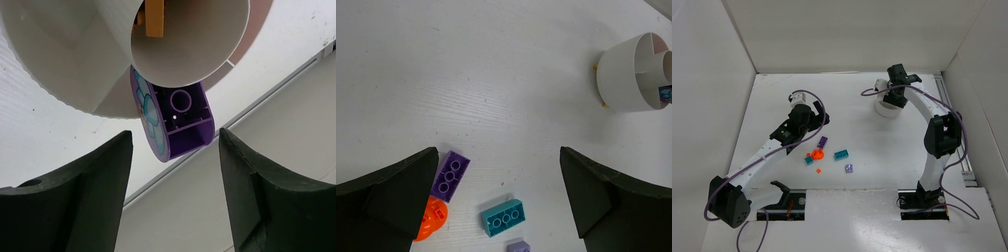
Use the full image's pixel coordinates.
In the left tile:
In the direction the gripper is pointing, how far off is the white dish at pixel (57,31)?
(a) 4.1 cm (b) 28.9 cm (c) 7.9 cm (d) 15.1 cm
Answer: (c) 7.9 cm
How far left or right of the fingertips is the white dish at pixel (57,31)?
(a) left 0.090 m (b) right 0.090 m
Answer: (a) left 0.090 m
